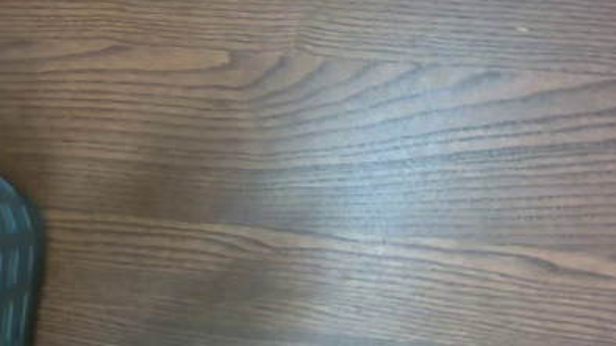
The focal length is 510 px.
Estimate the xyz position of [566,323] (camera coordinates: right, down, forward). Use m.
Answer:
(0.176, 0.104, 0.368)

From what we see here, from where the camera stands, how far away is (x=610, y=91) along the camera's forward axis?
1.231 ft

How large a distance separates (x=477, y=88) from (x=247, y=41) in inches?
6.38

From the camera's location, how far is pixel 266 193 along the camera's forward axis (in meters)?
0.359

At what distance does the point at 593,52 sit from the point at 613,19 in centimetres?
2.5

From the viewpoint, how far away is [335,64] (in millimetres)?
365

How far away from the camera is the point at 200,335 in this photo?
1.157 feet

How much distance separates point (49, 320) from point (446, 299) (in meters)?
0.286

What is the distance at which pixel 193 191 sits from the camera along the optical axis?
14.01 inches

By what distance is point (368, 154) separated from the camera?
0.364 metres

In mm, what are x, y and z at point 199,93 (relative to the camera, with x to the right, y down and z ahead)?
(-78, -57, 359)

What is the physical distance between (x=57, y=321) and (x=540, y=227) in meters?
0.349

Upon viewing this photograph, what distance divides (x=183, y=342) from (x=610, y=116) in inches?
13.12

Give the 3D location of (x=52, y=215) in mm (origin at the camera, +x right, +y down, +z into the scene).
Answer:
(-187, 30, 349)

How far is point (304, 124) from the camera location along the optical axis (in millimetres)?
362

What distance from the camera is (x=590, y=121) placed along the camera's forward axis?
1.226 ft

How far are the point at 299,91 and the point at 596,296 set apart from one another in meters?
0.247

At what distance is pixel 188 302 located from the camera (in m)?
0.353
